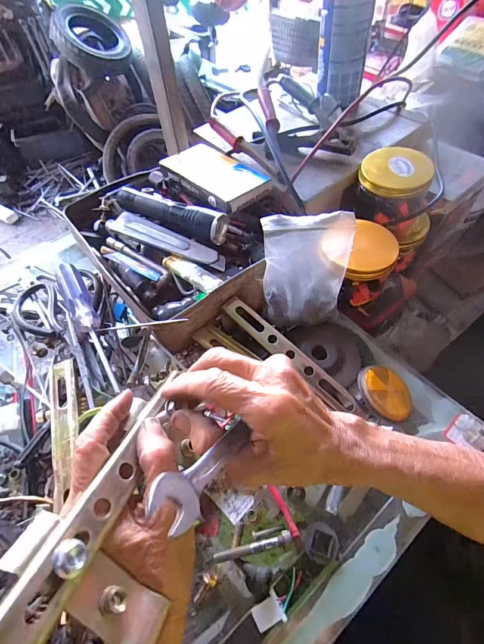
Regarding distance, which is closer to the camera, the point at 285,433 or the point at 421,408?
the point at 285,433

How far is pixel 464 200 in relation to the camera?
46.7 centimetres

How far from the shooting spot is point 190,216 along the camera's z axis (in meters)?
0.39

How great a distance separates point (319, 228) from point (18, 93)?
2518 mm

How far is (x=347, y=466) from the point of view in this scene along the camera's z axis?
0.23 m

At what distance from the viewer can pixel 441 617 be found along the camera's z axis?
49.6 cm

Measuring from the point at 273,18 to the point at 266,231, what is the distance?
245.3 cm

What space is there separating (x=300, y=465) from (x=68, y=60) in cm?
243.9

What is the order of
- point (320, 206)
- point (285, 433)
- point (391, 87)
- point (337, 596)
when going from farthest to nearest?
point (391, 87) > point (320, 206) > point (337, 596) > point (285, 433)

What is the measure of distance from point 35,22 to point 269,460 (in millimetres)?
2697

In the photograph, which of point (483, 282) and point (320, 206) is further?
point (483, 282)

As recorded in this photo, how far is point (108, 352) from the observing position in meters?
0.37

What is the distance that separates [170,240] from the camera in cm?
40.0

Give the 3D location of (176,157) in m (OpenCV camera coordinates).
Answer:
(-0.089, -0.223, 0.465)

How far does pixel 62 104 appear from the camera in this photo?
6.326ft

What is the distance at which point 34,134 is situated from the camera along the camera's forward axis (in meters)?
2.14

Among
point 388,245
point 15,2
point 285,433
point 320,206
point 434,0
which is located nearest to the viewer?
point 285,433

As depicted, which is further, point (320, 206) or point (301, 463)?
point (320, 206)

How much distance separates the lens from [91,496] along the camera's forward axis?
190mm

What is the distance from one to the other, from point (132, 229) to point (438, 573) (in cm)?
64.9

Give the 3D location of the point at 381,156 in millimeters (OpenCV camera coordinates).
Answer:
(169, -202, 419)

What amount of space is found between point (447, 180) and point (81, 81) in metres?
2.15

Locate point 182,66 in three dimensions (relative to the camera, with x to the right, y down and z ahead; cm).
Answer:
(-37.0, -157.7, 212.6)
